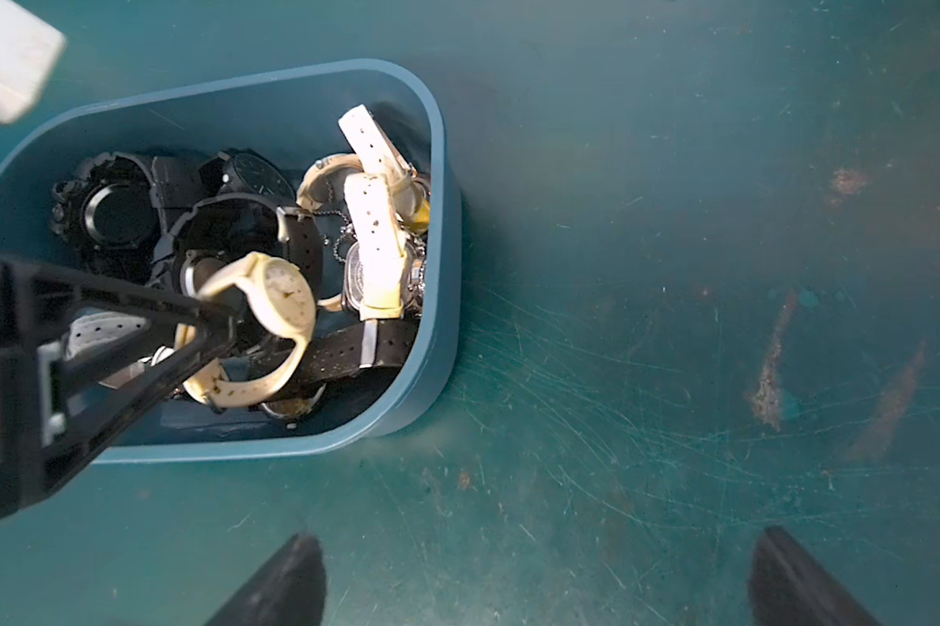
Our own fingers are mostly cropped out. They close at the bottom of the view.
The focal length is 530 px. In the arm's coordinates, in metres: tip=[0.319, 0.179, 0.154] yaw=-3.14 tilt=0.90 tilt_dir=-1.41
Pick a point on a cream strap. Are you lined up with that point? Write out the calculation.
Cream strap: at (273, 284)
Where the gripper would land, going straight down: (586, 554)
Offset right in the image ≈ -0.121 m
Offset up in the image ≈ 0.094 m
Image right, in the arm's axes = (cos(yaw), sin(yaw)) = (cos(-3.14), sin(-3.14)) = (-1.000, -0.002)
Image up, in the arm's axes = (-sin(yaw), cos(yaw)) = (0.002, -1.000)
Move = offset right · image right + offset up · image up = -0.121 · (-1.000, -0.002) + 0.094 · (0.002, -1.000) = (0.121, -0.094) m
Target = tip + move = (0.319, 0.179) + (0.121, -0.094) = (0.440, 0.085) m
Length of the move = √(0.121² + (-0.094)²) = 0.153 m
Lined up (within 0.02 m)? 0.153 ≥ 0.02, so no
